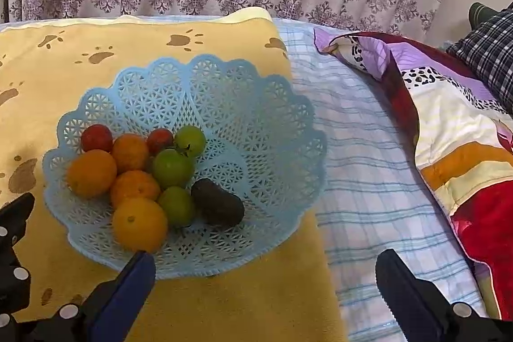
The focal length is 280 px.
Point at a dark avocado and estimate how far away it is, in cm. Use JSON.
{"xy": [218, 202], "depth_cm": 17.8}
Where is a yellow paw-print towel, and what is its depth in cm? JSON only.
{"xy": [221, 331], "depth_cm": 14.3}
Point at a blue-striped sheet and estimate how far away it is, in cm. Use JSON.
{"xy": [369, 169], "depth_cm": 27.0}
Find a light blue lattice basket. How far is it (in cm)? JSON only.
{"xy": [266, 93], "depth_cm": 24.5}
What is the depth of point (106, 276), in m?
0.15
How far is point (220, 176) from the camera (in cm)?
22.8
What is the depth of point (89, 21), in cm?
40.7
